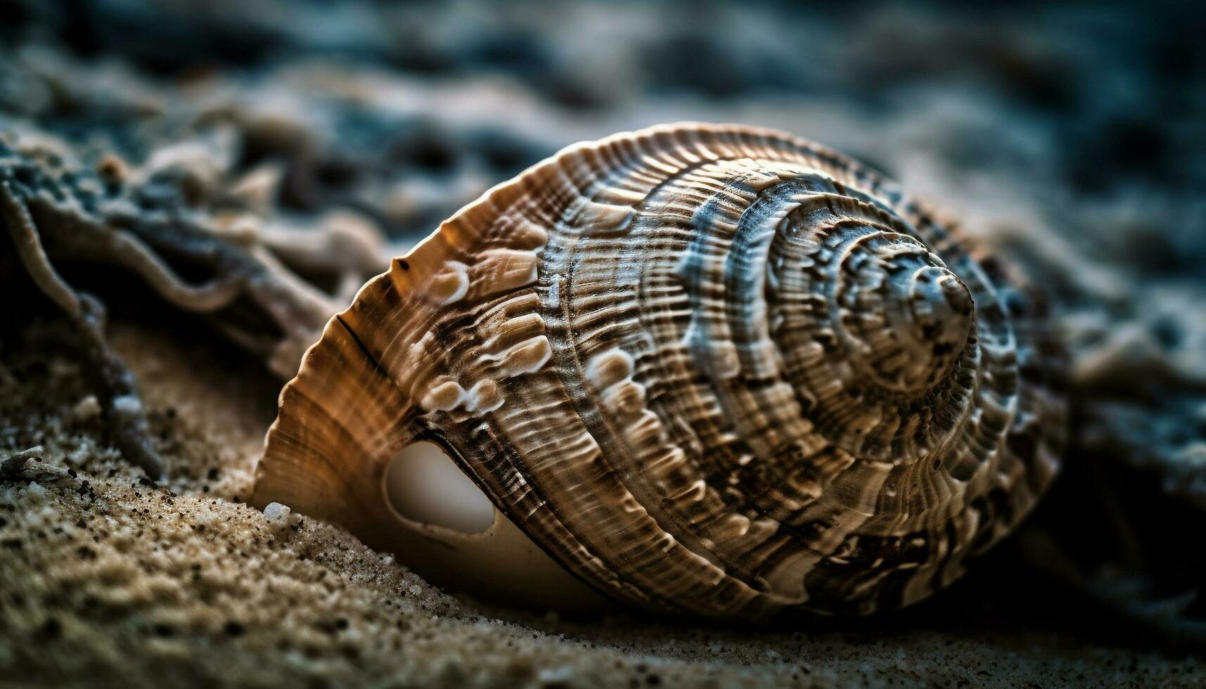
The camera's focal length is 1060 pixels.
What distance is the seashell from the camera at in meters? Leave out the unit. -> 0.065
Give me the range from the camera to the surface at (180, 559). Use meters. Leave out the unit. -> 0.063
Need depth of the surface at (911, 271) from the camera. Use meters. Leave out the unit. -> 0.067
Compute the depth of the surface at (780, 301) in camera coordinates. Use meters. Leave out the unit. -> 0.066
